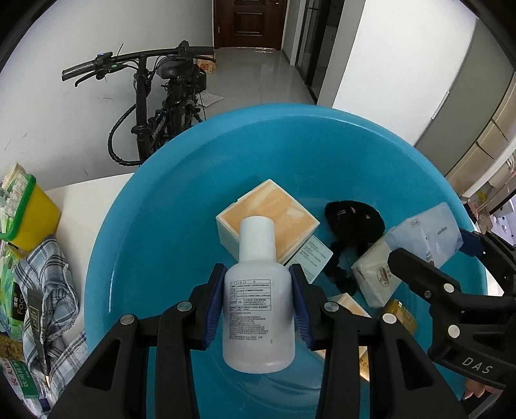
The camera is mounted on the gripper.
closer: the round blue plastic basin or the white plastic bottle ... white plastic bottle
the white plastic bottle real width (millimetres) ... 34
